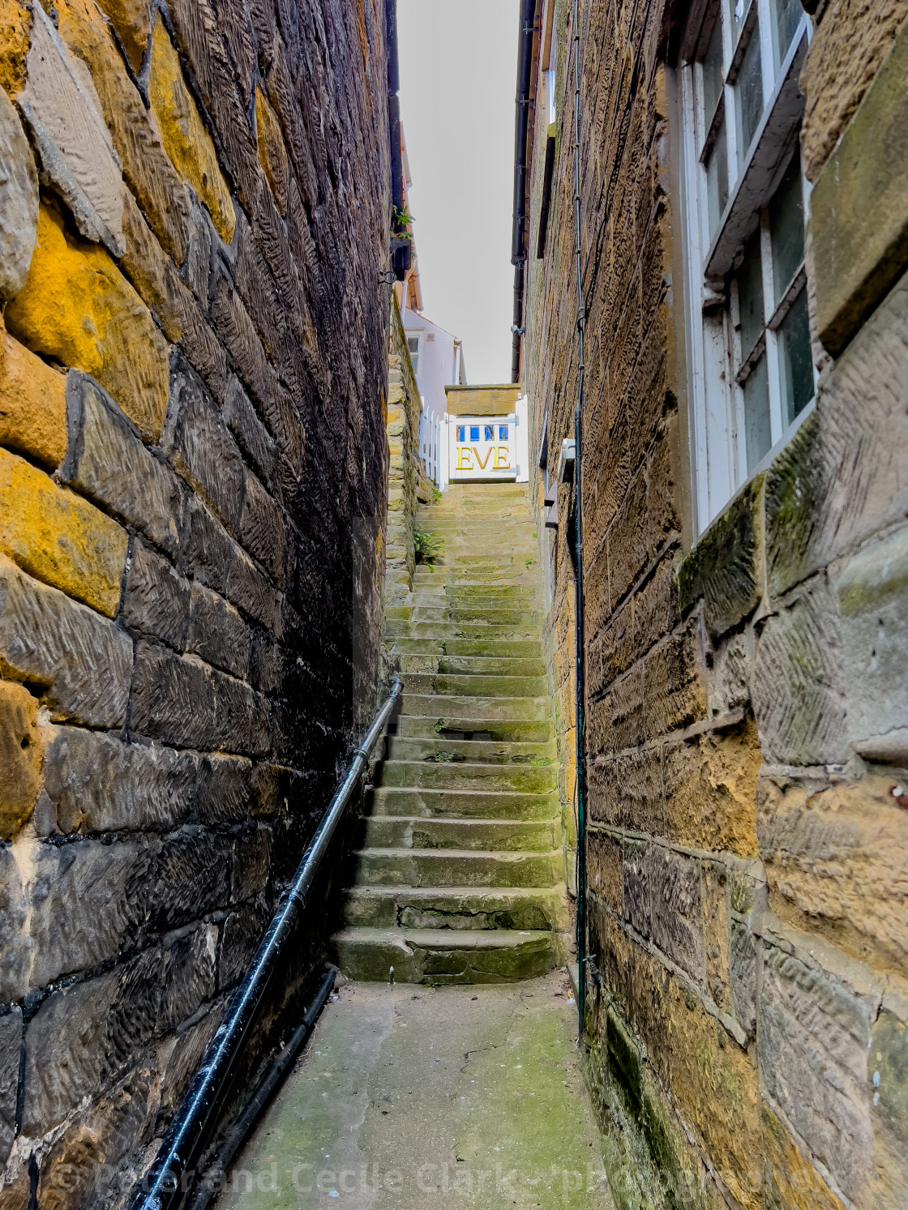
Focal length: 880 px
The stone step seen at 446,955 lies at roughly 4.3 metres from the camera.
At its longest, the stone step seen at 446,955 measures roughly 1.1 metres.
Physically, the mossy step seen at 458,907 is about 1.1 metres in length.
